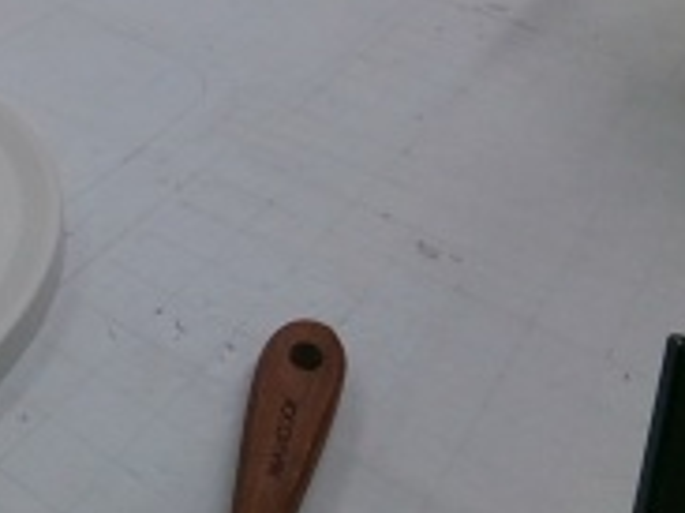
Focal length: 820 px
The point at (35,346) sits 22.2 centimeters from the camera.
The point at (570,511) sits 21.8 centimeters from the camera.
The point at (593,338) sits 26.9 centimeters from the camera.
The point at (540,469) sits 22.6 centimeters from the camera.
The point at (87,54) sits 34.9 centimeters from the camera.
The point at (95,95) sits 32.6 centimeters from the camera.
